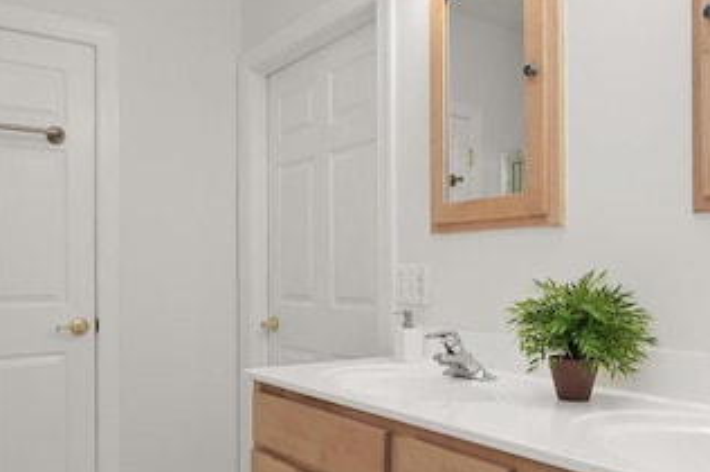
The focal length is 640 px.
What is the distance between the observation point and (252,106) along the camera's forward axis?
2.82 meters

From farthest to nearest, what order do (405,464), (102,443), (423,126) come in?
(102,443) → (423,126) → (405,464)

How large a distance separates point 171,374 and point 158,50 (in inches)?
53.6

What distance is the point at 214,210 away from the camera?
281cm

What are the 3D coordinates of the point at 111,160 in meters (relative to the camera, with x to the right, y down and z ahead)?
(-0.98, -0.30, 2.54)

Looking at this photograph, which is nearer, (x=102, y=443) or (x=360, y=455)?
(x=360, y=455)

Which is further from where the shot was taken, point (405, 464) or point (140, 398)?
point (140, 398)

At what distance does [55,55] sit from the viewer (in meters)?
2.45

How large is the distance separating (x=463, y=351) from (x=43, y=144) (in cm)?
178

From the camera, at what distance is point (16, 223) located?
2339 millimetres

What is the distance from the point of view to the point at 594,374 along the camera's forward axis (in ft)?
4.17

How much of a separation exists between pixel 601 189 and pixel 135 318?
1891 mm

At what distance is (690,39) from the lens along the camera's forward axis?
1.28 metres

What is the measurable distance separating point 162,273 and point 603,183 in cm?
184

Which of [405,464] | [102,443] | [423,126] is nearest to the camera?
[405,464]

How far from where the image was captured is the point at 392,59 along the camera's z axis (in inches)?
80.0

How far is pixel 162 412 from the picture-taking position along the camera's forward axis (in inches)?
104

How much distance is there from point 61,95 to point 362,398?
1861 millimetres

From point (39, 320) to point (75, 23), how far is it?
1.15 m

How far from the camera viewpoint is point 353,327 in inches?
89.6

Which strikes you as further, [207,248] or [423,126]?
[207,248]

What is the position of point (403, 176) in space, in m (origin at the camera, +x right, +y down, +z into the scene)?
(0.15, -0.18, 2.01)

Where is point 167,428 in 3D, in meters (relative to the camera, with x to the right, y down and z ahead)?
(-0.79, 0.81, 2.65)
